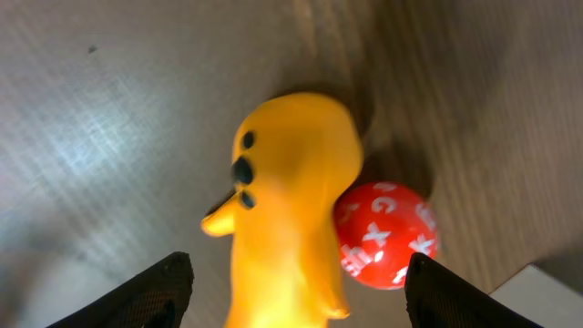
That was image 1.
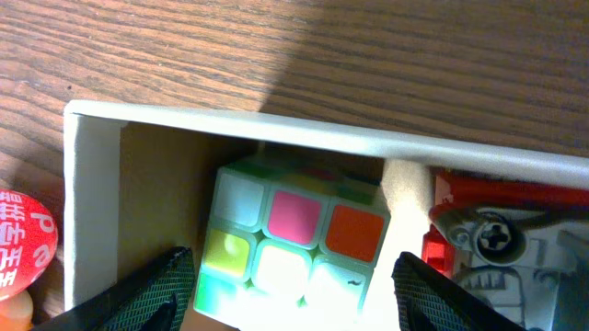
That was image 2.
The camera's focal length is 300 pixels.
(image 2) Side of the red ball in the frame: left.
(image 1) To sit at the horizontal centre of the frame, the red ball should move left.
